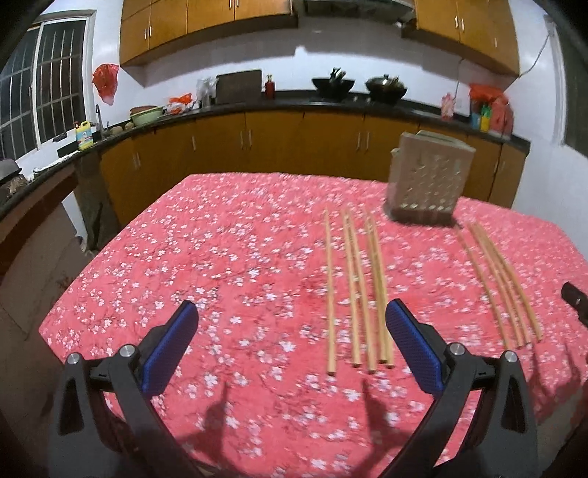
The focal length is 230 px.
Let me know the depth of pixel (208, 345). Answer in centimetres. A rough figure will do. around 18 cm
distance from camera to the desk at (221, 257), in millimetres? around 275 mm
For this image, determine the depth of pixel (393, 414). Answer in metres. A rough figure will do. around 0.12 m
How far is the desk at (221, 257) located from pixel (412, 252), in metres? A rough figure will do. around 0.25 m
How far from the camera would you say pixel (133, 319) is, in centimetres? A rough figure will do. around 19 cm
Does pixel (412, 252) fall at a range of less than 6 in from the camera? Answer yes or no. no
